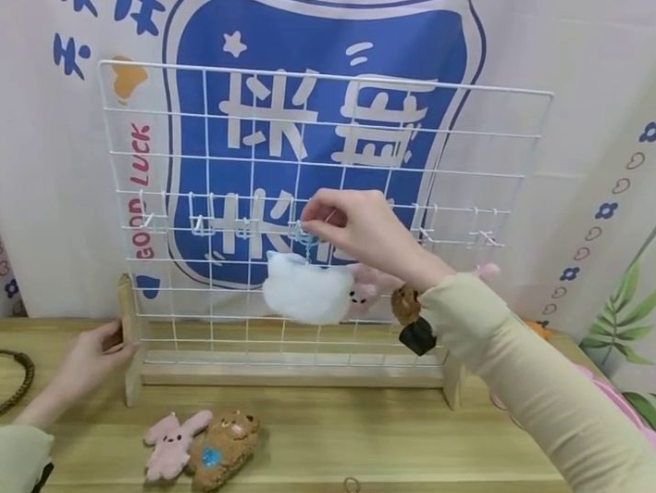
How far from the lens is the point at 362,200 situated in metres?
0.415

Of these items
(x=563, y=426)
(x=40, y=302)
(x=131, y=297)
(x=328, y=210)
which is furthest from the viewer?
(x=40, y=302)

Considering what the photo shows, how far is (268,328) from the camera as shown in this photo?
625mm

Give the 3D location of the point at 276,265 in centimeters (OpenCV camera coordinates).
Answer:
(-5.8, 2.4, 49.7)

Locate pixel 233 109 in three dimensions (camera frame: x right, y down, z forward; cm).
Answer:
(-12.2, -19.7, 55.9)

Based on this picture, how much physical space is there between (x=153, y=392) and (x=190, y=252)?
22.7cm

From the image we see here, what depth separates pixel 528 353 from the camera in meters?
0.357

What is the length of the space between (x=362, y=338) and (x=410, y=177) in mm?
273

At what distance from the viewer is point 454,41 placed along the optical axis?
0.533 metres

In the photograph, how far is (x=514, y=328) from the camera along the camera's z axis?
1.210 feet

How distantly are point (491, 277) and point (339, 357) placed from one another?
25.0cm

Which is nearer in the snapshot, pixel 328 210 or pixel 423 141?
pixel 328 210

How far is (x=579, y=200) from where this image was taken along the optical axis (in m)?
0.698

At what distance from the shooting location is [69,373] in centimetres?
47.0

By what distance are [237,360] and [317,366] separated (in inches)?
4.56

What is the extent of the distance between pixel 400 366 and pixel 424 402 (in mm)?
62

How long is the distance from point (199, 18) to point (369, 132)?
0.815 feet

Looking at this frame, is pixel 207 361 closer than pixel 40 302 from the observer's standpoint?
Yes

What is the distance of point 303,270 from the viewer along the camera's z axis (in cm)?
49.1

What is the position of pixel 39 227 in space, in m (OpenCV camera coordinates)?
(-0.423, -0.031, 0.622)

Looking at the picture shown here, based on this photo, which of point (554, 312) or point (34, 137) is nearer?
point (34, 137)

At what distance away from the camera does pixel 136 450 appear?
0.537m

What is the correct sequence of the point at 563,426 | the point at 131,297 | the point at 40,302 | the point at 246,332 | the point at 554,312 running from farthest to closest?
the point at 554,312, the point at 40,302, the point at 246,332, the point at 131,297, the point at 563,426
